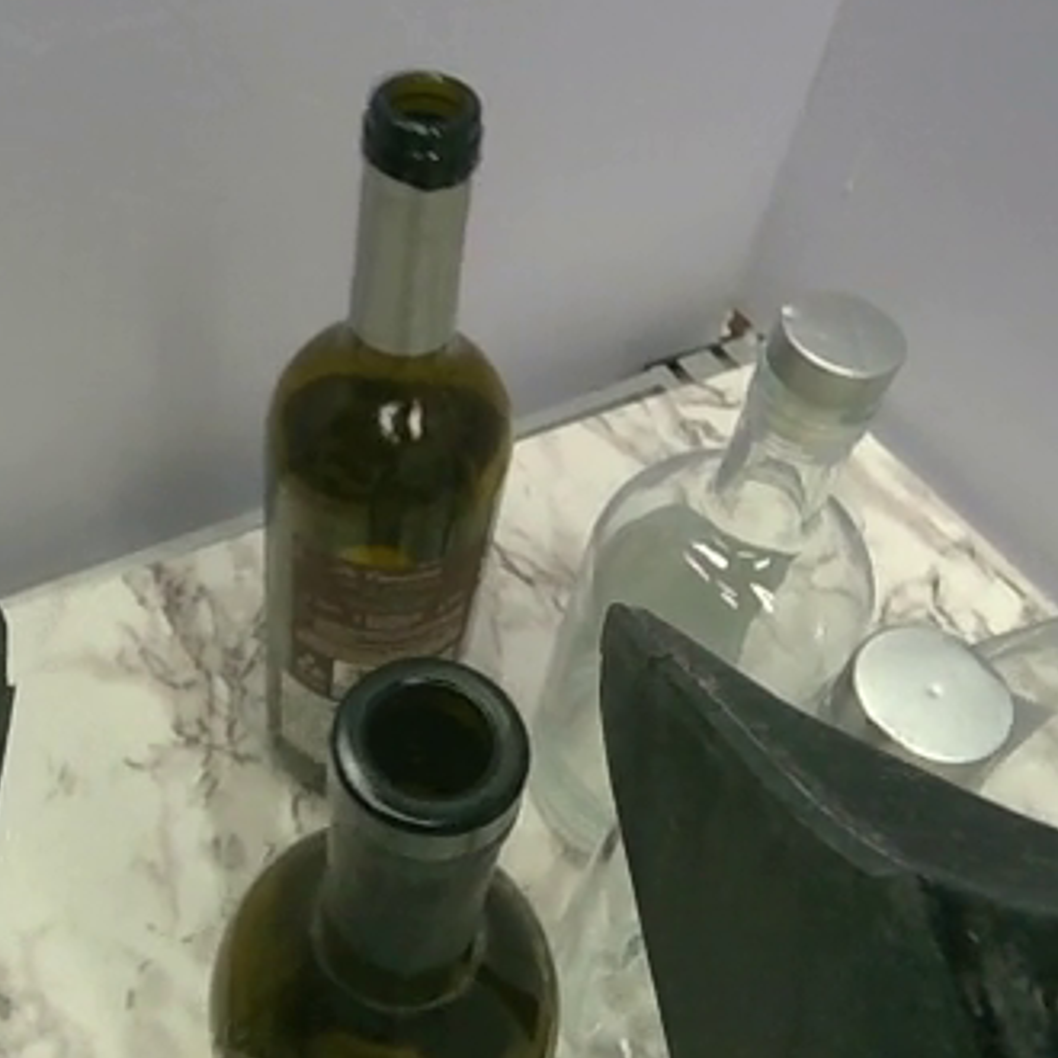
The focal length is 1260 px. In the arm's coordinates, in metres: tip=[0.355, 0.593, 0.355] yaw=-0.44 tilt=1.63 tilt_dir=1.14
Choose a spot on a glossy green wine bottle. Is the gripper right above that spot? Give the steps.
Glossy green wine bottle: pixel (386, 1011)
Where the gripper would land: (273, 1036)
Error right in the image ≈ 0.020 m
Error up in the image ≈ -0.002 m
Image right, in the arm's axes = (cos(yaw), sin(yaw)) = (cos(-0.44), sin(-0.44)) = (0.905, -0.426)
Image up, in the arm's axes = (-sin(yaw), cos(yaw)) = (0.426, 0.905)
Move = error right × image right + error up × image up = 0.020 × (0.905, -0.426) + (-0.002) × (0.426, 0.905) = (0.017, -0.010) m
Goal = tip + move = (0.355, 0.593) + (0.017, -0.010) = (0.372, 0.583) m
Length of the move = √(0.017² + (-0.010)²) = 0.01972 m
Lined up (within 0.02 m)? 0.01972 < 0.02, so yes
